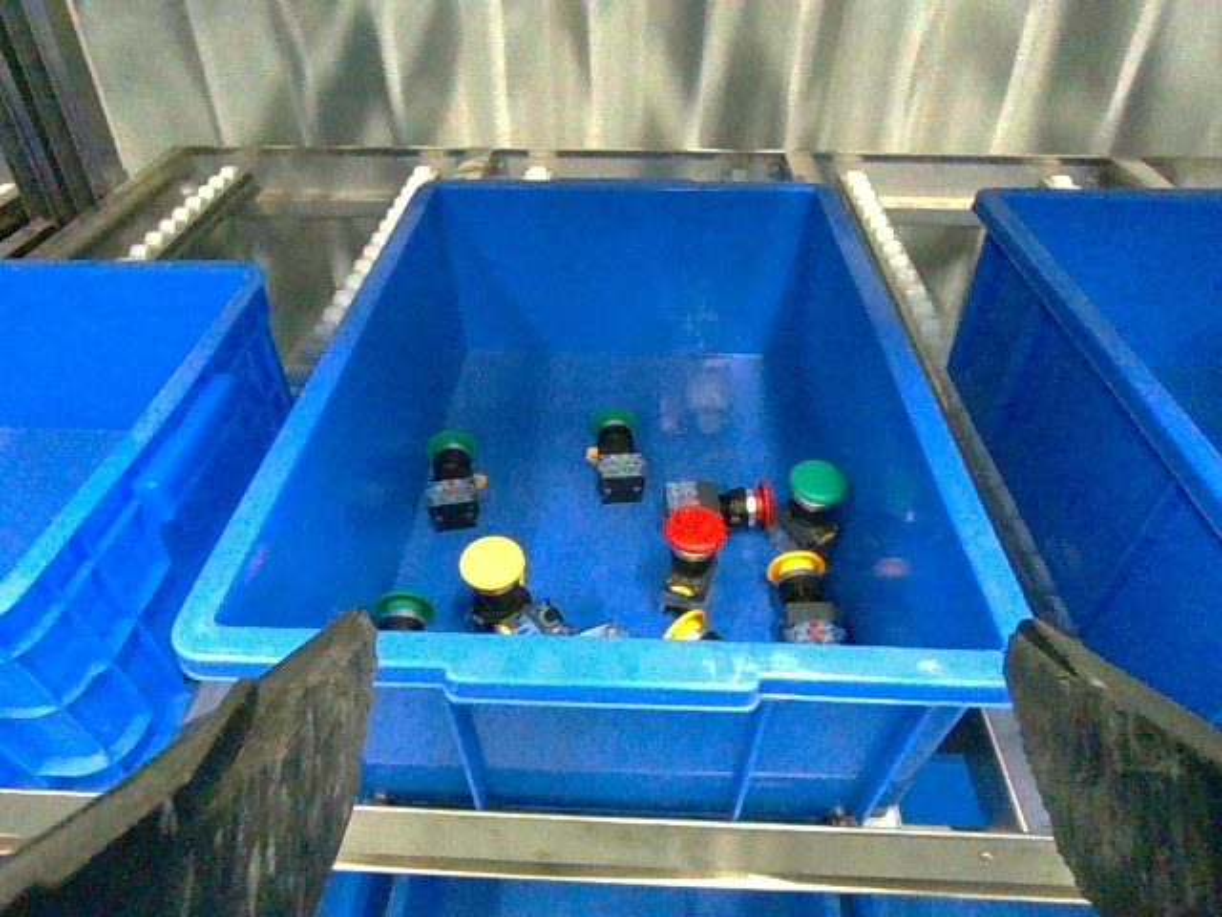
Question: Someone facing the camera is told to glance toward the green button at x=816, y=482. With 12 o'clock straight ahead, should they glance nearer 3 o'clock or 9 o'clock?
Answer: 9 o'clock.

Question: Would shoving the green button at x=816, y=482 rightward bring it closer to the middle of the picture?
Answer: No.

